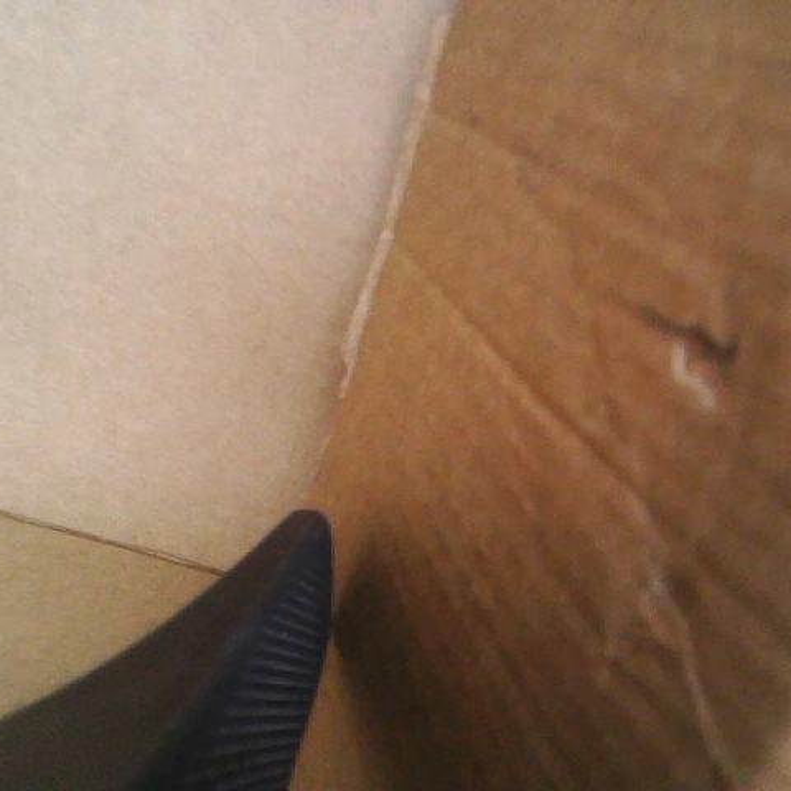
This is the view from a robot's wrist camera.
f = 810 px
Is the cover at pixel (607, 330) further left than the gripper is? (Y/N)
N
